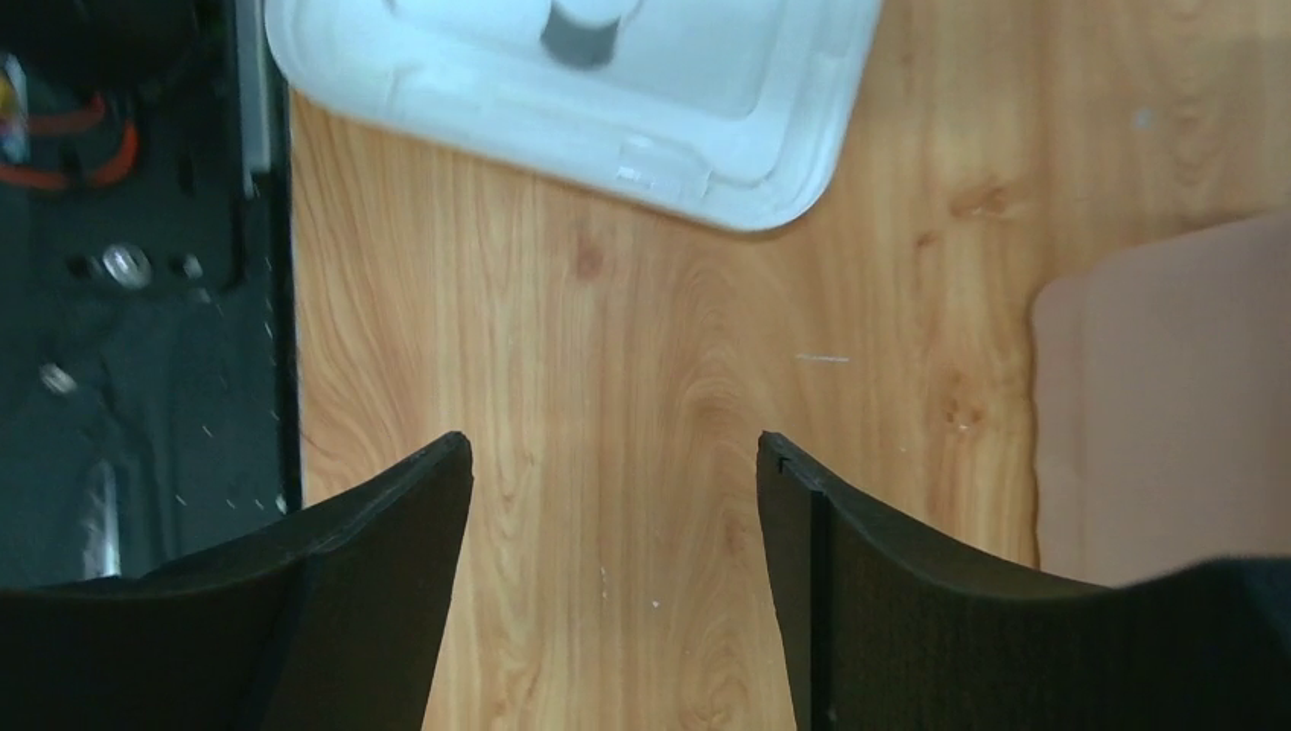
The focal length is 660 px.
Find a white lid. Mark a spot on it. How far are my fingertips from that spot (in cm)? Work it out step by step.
Where the fingertips would meet: at (613, 448), depth ≈ 14.9 cm
White lid: at (696, 125), depth ≈ 26.0 cm
Forward = object depth − fingertip depth = 26.0 − 14.9 = 11.1 cm
Right of the fingertips ≈ 2.9 cm
Down from the fingertips ≈ -11.3 cm
Straight-line distance = √(forward² + right² + down²) = √(11.1² + 2.9² + (-11.3)²) = 16.1 cm
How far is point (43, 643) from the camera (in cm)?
4.6
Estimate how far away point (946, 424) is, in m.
0.28
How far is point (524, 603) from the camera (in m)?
0.27
